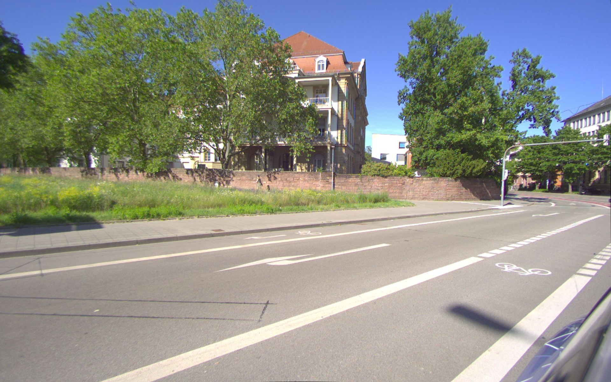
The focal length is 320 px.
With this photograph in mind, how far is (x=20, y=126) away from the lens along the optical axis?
3453cm

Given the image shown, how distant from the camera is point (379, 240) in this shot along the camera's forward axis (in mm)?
8811

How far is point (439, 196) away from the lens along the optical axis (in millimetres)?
31497

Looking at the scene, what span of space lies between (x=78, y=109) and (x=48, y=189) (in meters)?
27.3

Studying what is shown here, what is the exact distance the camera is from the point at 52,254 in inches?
262

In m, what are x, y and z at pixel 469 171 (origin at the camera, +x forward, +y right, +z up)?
(31.38, 16.67, 1.56)

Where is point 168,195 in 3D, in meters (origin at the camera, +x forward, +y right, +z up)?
(14.42, -6.05, -0.36)

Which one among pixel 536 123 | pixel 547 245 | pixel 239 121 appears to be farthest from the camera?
pixel 536 123

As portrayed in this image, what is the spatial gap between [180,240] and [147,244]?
85 centimetres

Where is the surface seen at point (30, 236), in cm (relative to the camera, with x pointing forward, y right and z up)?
(771, -662, -116)

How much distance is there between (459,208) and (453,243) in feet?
44.5

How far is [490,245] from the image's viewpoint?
8.30m

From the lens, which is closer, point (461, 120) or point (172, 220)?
point (172, 220)

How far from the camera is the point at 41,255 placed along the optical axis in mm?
6643

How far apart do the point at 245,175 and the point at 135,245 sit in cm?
2435

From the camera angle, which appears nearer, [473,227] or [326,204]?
[473,227]

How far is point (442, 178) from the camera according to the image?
31474mm

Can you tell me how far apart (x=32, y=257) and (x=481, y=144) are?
116ft

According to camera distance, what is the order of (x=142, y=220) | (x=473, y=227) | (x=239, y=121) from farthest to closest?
(x=239, y=121) > (x=473, y=227) > (x=142, y=220)

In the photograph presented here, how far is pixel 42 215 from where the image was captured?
31.8 ft

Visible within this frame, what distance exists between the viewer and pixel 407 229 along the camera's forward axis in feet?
37.2

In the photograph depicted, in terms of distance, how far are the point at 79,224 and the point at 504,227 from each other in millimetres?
15024

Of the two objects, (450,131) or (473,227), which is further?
(450,131)
